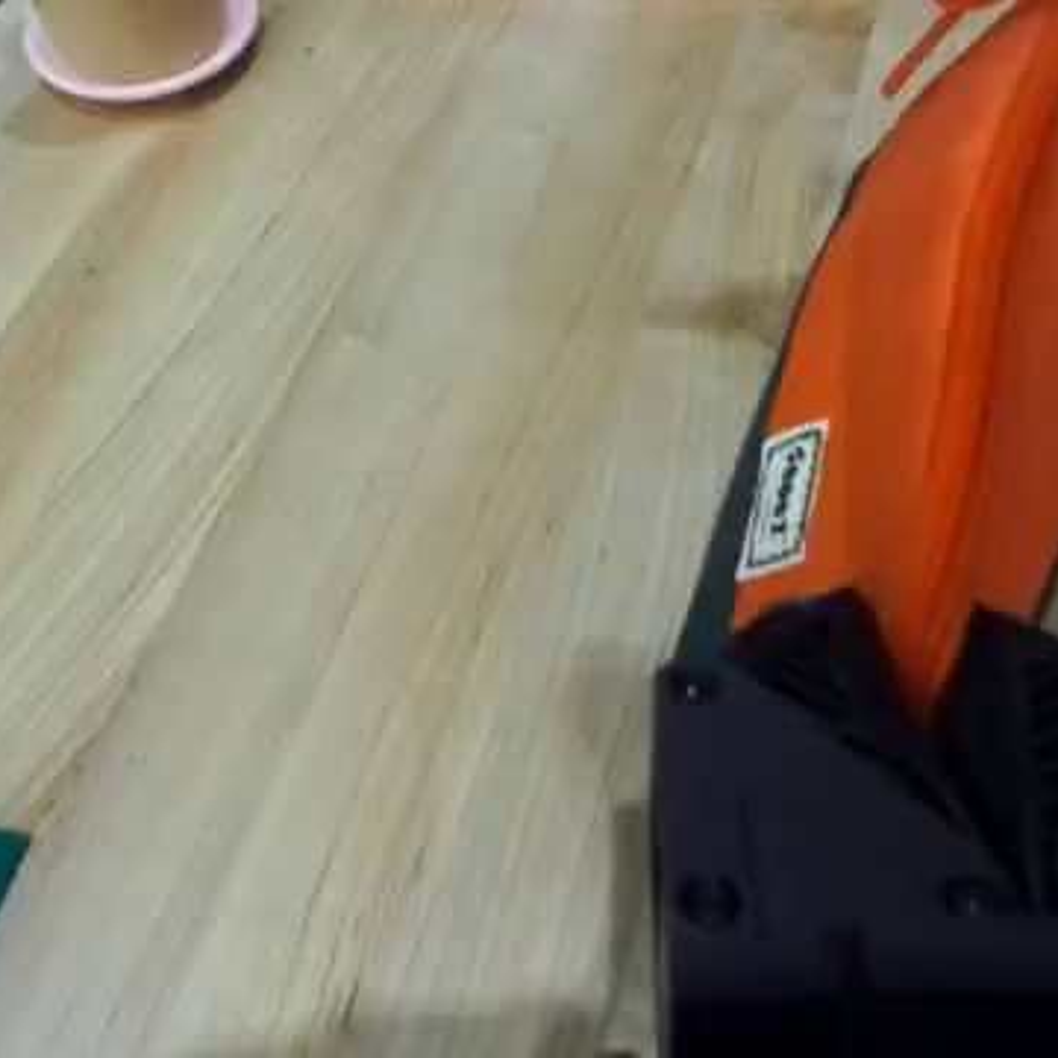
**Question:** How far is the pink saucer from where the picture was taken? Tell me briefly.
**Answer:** Somewhere near 36.3 centimeters.

